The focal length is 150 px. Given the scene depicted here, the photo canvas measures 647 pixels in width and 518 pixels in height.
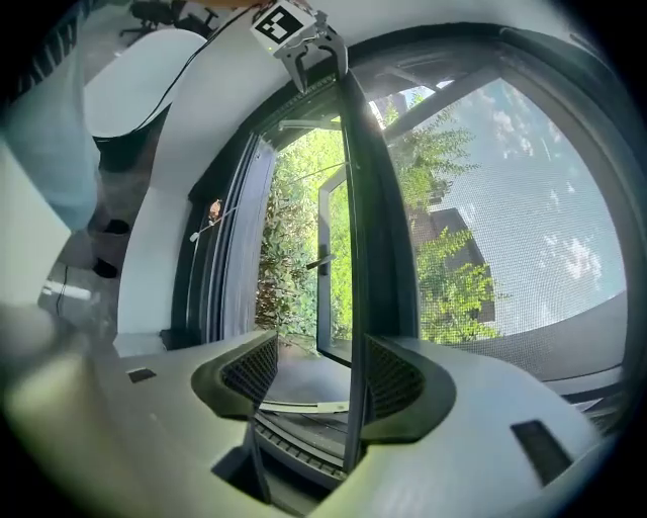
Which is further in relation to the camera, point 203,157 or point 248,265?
point 203,157

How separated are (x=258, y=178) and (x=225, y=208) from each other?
0.14 meters

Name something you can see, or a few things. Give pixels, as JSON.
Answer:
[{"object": "bar", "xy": [370, 202]}]

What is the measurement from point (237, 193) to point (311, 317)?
49.0cm

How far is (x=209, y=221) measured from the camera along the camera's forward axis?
29.45 inches

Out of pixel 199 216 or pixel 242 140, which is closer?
pixel 242 140

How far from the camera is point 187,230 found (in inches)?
27.09

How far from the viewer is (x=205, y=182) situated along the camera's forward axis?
23.84 inches

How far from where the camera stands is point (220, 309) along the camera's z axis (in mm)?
255

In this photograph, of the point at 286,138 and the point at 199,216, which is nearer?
the point at 286,138

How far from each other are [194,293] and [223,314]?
2.033ft

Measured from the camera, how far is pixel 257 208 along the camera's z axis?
1.227 feet

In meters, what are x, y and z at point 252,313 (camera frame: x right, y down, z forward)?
(-0.161, 0.131, 0.327)

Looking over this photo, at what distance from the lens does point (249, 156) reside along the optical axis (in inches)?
14.04

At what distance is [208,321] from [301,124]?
560mm

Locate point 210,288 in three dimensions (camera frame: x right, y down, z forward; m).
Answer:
(-0.215, 0.063, 0.257)

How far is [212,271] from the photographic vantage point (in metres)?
0.27

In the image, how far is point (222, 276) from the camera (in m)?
0.27
